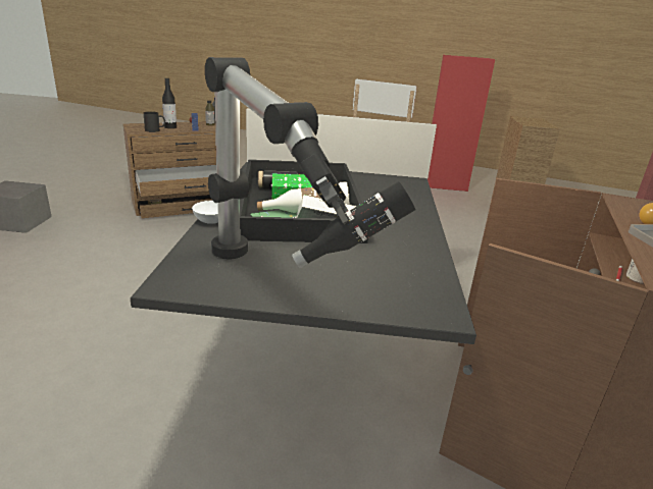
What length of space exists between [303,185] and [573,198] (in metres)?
0.962

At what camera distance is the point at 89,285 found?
232.1 cm

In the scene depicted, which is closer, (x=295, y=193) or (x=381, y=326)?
(x=381, y=326)

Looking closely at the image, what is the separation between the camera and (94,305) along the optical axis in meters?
2.181

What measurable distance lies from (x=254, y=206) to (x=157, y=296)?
623mm

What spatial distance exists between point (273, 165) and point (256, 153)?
290 millimetres

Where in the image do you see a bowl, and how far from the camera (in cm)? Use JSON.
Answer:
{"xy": [206, 209], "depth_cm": 159.6}

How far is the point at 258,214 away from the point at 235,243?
253 millimetres

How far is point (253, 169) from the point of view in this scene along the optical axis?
196.1 centimetres

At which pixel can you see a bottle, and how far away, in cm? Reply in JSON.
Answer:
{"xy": [359, 224], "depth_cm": 83.7}

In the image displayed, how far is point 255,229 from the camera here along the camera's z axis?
4.726ft

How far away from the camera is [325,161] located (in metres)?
0.914

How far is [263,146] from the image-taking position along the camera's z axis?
2.195 m

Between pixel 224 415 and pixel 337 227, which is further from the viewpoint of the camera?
pixel 224 415

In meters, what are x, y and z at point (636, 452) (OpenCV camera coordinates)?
(0.795, 0.536, 1.240)

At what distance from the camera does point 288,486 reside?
56.05 inches

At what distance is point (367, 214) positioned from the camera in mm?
835

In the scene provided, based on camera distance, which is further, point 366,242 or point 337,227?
point 366,242

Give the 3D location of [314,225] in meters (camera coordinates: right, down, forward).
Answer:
(-0.035, -0.057, 1.451)
